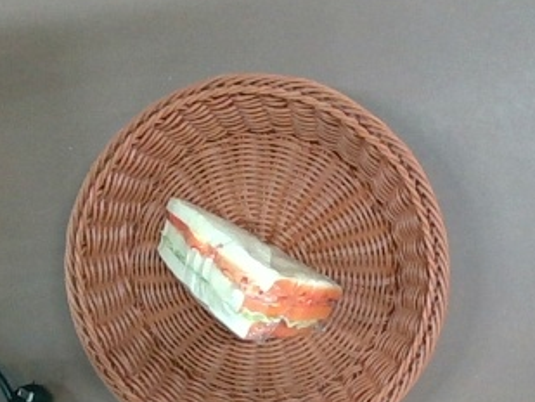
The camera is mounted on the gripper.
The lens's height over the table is 56 centimetres.
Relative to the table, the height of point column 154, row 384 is 4 centimetres.
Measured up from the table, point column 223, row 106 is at 4 centimetres.
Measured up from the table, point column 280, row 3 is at 0 centimetres.
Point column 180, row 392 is 3 centimetres above the table.
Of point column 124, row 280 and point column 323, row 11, point column 124, row 280 is higher.
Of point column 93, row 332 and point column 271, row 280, point column 271, row 280 is higher.
